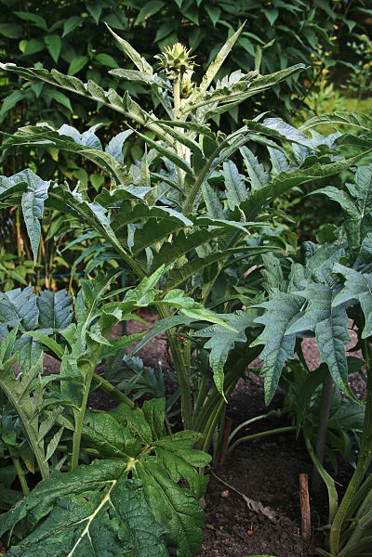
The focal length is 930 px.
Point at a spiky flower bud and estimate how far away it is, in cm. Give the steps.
Location: (176, 60)
Opposite edges: (155, 57), (193, 64)
Size in the image = √((193 − 155)² + (64 − 57)²) = 39 px
Actual size ≈ 9.5 cm
Distance = focal length × actual size / size in the image = 930 × 9.5 / 39 = 226.5 cm
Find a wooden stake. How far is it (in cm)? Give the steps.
Location: (305, 507)
Opposite edges: (302, 473), (307, 540)
Size in the image = √((307 − 302)² + (540 − 473)²) = 67 px
Actual size ≈ 16.6 cm
Distance = focal length × actual size / size in the image = 930 × 16.6 / 67 = 230.4 cm
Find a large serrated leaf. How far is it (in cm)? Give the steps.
Location: (70, 147)
Opposite edges: (19, 129), (129, 179)
Size in the image = √((129 − 19)² + (179 − 129)²) = 121 px
Actual size ≈ 28.0 cm
Distance = focal length × actual size / size in the image = 930 × 28.0 / 121 = 215.2 cm
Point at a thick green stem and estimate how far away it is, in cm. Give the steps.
Location: (180, 371)
Opposite edges: (165, 307), (192, 428)
Size in the image = √((192 − 165)² + (428 − 307)²) = 124 px
Actual size ≈ 31.7 cm
Distance = focal length × actual size / size in the image = 930 × 31.7 / 124 = 237.8 cm
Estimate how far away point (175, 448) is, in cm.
217.4
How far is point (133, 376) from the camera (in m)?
2.55
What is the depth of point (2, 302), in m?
2.41
